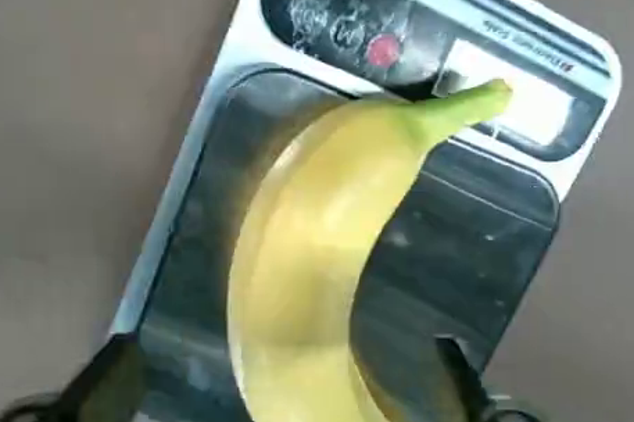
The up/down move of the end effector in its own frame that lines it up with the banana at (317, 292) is one centimetre up.
